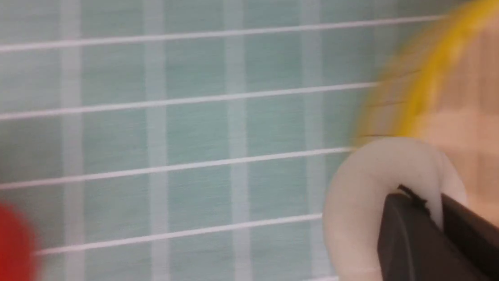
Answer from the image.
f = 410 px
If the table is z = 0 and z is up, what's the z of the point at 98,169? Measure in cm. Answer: Around 0.0 cm
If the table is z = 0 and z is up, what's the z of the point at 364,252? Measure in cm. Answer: Around 13.2 cm
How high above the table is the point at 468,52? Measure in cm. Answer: Around 3.3 cm
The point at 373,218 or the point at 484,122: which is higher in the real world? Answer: The point at 373,218
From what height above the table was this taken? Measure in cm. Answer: Around 24.9 cm
